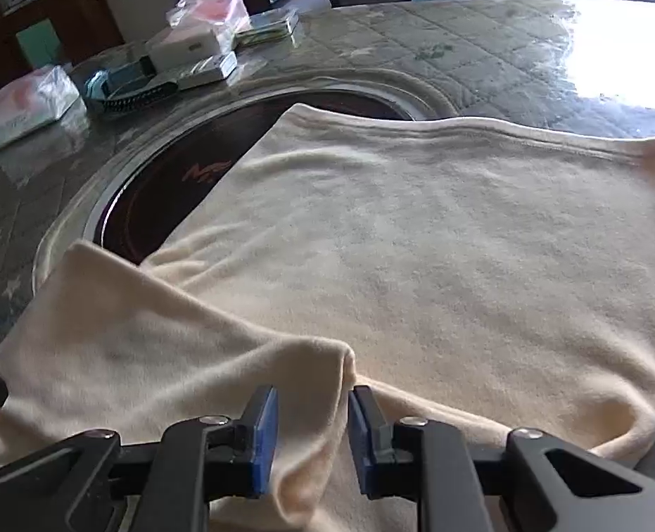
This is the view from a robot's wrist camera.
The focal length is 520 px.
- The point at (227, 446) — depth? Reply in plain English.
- The camera is 9 centimeters from the point at (227, 446).
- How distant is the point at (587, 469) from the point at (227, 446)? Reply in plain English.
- About 6 centimeters.
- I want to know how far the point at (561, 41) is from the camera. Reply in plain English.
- Its depth is about 39 centimeters.
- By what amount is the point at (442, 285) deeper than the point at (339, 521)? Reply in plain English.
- That's about 8 centimeters.
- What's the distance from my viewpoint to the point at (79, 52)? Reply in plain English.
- It's about 239 centimeters away.
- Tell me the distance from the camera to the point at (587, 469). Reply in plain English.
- Estimated at 7 centimeters.
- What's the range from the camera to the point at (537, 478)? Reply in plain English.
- Maybe 7 centimeters.
